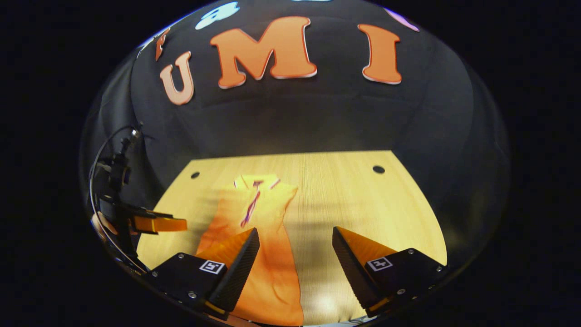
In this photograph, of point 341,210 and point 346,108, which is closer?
point 341,210

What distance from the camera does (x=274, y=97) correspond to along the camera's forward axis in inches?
18.04

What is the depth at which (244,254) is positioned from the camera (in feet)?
0.32

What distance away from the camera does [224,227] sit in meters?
0.33

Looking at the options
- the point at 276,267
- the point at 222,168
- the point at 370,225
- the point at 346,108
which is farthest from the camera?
the point at 222,168

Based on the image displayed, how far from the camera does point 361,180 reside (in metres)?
0.47

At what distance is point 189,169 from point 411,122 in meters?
1.11

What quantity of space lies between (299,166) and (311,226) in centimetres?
29.3

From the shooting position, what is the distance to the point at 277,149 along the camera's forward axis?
63.7 centimetres

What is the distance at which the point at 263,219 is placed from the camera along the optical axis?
1.185 feet

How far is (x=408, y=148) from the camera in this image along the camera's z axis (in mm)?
540

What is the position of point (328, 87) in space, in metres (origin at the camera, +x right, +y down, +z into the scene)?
(0.126, -0.306, 0.411)

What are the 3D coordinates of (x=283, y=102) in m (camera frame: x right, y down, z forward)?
(-0.027, -0.262, 0.471)

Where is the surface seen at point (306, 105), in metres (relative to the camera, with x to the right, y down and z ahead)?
(0.054, -0.249, 0.474)

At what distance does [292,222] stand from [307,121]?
15.80 inches

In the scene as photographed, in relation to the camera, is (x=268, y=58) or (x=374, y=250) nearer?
(x=374, y=250)

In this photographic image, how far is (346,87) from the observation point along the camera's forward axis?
1.319ft

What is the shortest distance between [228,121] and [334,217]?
0.56 meters

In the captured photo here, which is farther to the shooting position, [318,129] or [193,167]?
[193,167]

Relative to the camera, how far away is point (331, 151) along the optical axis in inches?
24.60

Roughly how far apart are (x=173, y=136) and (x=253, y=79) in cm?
57.0

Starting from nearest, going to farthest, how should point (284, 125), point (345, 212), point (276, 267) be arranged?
point (276, 267)
point (345, 212)
point (284, 125)

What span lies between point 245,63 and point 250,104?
18.5 centimetres
